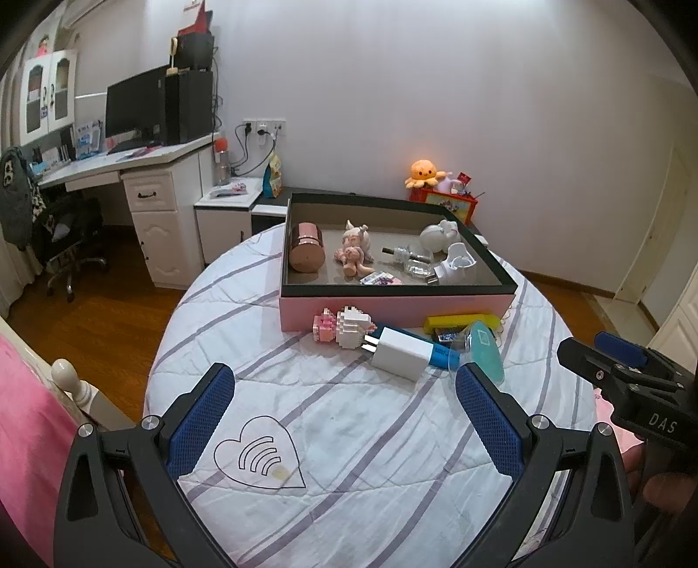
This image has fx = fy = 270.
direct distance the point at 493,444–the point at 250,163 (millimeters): 1552
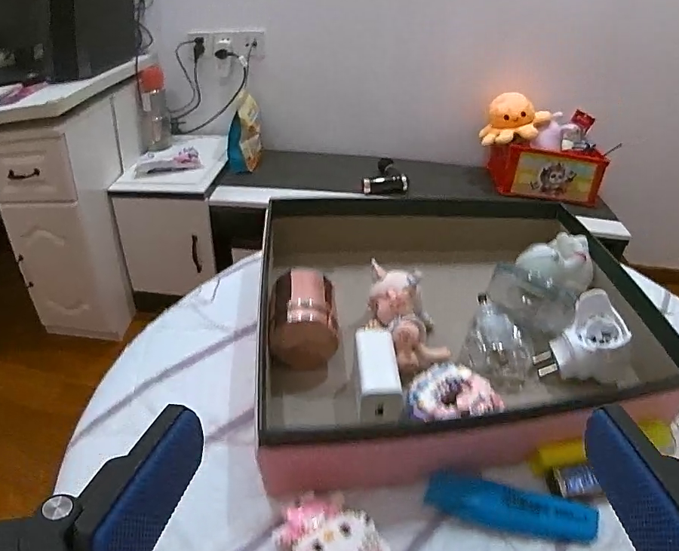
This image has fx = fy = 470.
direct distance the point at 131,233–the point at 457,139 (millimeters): 1013
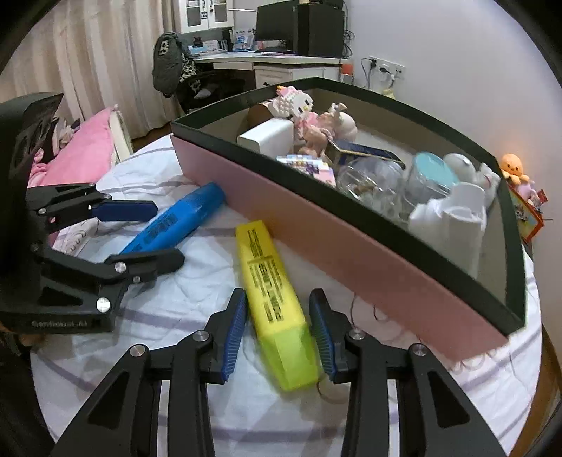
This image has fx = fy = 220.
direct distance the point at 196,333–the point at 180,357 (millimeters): 14
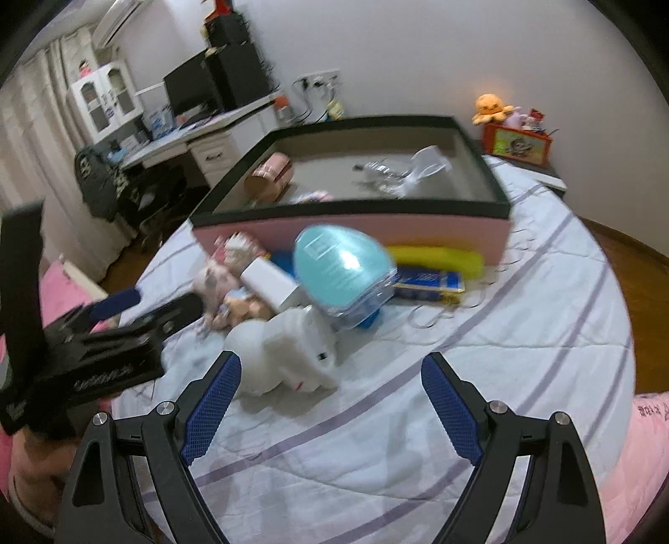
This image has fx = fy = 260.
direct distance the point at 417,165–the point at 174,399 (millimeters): 287
